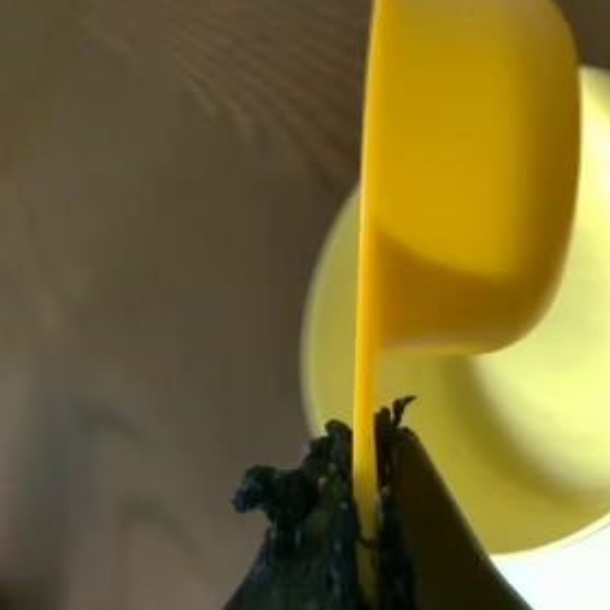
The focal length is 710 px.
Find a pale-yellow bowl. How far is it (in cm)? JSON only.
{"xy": [567, 420], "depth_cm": 18.5}
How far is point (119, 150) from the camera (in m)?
0.61
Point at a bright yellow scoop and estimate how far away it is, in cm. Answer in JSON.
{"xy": [470, 152], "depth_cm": 9.5}
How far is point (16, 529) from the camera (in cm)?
49.6
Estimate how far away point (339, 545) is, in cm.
6.6
